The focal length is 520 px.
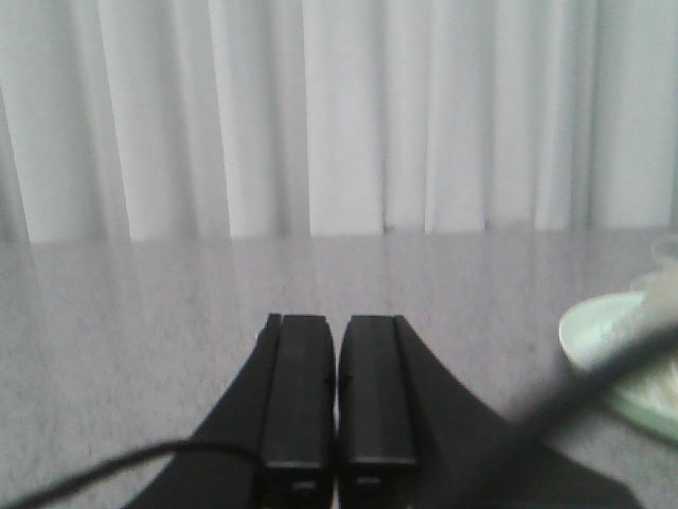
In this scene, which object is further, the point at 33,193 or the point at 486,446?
the point at 33,193

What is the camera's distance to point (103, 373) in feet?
1.221

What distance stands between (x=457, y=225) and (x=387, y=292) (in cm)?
24.8

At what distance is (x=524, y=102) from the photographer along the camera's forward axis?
0.684 m

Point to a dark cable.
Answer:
[593,382]

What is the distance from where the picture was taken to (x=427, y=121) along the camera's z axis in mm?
682

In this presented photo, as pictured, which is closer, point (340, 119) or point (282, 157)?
point (340, 119)

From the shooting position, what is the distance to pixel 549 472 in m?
0.065

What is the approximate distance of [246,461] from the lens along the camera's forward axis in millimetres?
68

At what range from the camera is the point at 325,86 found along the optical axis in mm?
682

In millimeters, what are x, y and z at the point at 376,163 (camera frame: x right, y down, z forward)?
(50, -92, 708)

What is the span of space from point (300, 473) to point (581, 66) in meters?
0.716

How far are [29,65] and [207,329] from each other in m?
0.510

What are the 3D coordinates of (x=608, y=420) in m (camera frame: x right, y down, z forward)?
(0.147, 0.103, 0.286)

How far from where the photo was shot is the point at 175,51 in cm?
71.2

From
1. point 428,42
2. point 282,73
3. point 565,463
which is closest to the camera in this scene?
point 565,463

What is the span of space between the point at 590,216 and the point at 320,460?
0.743m

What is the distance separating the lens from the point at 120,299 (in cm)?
52.4
